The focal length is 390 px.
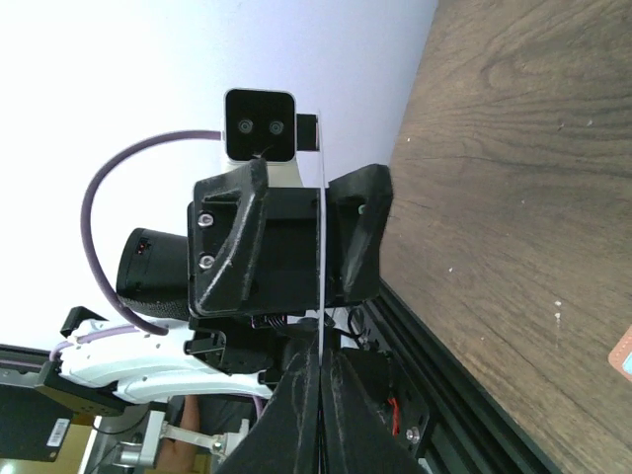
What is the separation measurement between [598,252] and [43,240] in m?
0.78

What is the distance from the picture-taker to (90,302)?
0.72m

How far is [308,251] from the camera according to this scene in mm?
214

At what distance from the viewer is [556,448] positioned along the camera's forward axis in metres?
0.24

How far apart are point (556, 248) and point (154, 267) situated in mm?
282

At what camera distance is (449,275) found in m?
0.40

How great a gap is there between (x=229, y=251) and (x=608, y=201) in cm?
23.9

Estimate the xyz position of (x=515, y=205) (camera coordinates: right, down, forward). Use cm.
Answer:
(17.0, -2.6, 32.3)

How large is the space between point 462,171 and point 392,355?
0.734ft

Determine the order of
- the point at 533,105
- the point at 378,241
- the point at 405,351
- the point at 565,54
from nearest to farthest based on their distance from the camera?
the point at 378,241 → the point at 565,54 → the point at 533,105 → the point at 405,351

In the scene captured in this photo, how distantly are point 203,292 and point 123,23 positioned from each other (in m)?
0.60

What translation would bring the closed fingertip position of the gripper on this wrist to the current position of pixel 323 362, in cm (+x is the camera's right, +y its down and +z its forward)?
(0.1, -0.6, -0.8)

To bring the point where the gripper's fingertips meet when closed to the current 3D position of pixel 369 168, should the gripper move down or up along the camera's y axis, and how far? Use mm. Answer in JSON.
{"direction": "up", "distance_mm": 62}

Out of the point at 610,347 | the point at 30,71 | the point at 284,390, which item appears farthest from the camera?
the point at 30,71

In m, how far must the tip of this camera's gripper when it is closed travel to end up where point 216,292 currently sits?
0.09

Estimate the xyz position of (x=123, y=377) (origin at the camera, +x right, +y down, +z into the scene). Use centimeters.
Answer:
(-21.5, 15.9, 43.1)

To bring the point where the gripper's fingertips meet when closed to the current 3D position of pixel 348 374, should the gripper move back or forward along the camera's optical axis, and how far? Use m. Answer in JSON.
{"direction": "back", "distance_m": 0.017}

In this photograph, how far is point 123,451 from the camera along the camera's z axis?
31.27 inches

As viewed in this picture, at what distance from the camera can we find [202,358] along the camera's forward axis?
13.76 inches

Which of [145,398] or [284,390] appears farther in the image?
[145,398]

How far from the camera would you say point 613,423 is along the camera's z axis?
0.21 metres

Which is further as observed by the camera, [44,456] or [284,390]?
[44,456]

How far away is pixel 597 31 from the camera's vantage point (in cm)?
28.1

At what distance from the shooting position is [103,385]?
1.455ft

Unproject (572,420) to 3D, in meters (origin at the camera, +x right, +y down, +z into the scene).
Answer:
(0.158, 0.112, 0.233)

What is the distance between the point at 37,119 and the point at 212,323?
536mm

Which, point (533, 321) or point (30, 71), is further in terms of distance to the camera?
point (30, 71)
